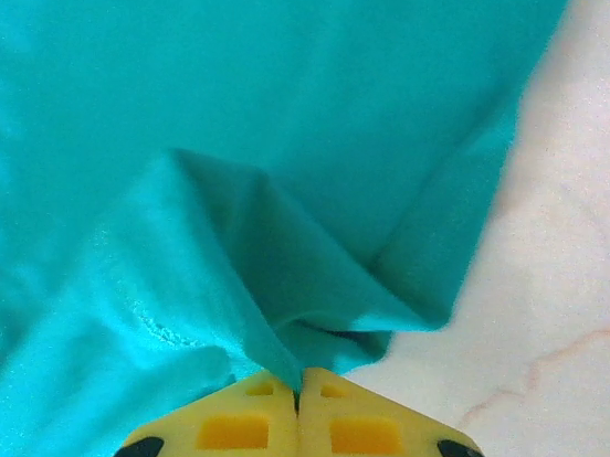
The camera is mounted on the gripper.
**Question:** Which of the shirt near 273,103 and the spot at 517,183 is at the front, depth-wise?
**Answer:** the spot at 517,183

**Question:** how far away is the spot at 228,206 from the shirt near 273,103
Give it in cm.
**Answer:** approximately 5.5 cm

**Question:** Let me know the depth of the spot at 410,0. Give it in cm.
**Answer:** approximately 15.1 cm

**Question:** Please report the distance between the lens and the spot at 502,378. Give it in cm.
**Answer:** approximately 14.9 cm

**Question:** Compute the depth of the spot at 450,362 in camera coordinates. Give it in cm.
**Answer:** approximately 15.4 cm

**Question:** If I'm looking through this camera, how far away is the spot at 228,206? Give it in cm.
**Answer:** approximately 13.6 cm

